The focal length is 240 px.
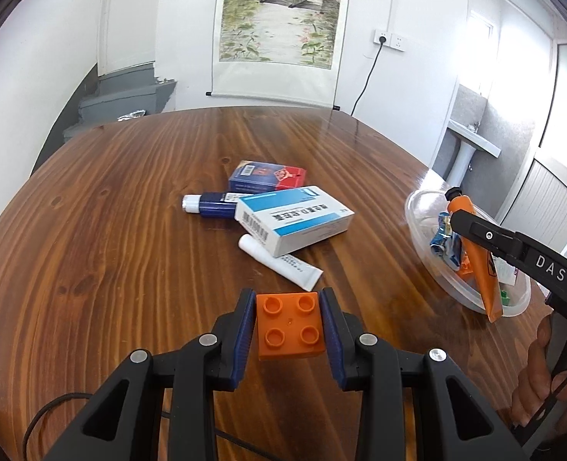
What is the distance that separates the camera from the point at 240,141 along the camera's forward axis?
0.433 m

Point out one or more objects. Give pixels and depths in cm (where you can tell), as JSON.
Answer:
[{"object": "dark blue tube", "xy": [209, 204], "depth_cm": 24.1}, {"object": "blue-and-red card pack", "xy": [268, 174], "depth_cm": 29.8}, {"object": "wooden table", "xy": [115, 215], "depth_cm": 24.1}, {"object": "white-and-blue medicine box", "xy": [293, 217], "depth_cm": 20.8}, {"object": "orange four-stud brick", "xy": [290, 329], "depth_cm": 10.0}, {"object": "bowl", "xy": [416, 215]}]

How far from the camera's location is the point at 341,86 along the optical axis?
1.053 m

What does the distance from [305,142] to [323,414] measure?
0.456 meters

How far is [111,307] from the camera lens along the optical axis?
0.507 feet

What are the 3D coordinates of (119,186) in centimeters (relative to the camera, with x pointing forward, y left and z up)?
(28.7, 24.4, 6.7)

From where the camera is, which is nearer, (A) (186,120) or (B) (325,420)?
(B) (325,420)

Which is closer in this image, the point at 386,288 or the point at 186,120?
the point at 386,288

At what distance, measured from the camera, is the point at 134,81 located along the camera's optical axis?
4.035ft

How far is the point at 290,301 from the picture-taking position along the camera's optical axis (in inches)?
4.24

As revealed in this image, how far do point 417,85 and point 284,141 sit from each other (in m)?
1.032

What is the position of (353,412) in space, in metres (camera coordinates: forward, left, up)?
(0.120, -0.047, -0.122)

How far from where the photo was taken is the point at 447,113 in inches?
37.80

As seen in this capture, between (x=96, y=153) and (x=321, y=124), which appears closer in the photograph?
(x=96, y=153)

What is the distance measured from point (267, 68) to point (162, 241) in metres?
1.233

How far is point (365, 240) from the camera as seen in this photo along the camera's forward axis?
0.252m

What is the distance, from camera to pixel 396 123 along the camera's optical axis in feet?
3.581

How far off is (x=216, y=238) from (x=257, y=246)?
5.2cm
